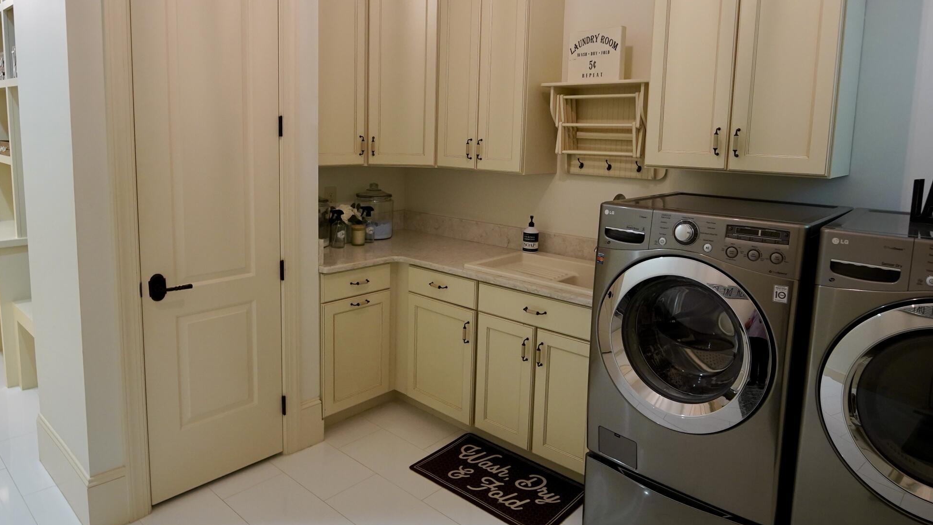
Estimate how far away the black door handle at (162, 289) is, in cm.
229.2
